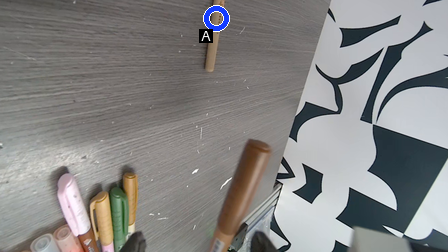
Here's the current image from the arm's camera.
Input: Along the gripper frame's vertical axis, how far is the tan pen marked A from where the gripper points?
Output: up 0.068m
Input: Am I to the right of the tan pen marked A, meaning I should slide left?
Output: no
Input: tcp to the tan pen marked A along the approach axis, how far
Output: 0.195m
